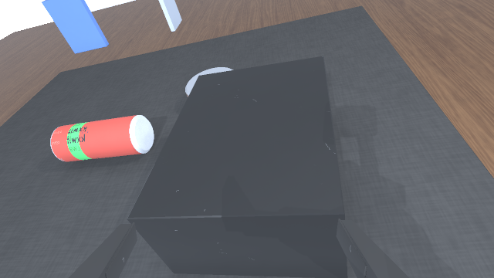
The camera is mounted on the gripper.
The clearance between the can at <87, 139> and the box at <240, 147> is 9.4 cm.
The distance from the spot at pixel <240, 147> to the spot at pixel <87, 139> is 25.7 cm.
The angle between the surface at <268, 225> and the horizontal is 90 deg.
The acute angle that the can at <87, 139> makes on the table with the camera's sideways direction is 6 deg.
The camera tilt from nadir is 51 deg.
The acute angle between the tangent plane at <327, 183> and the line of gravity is 90 deg.
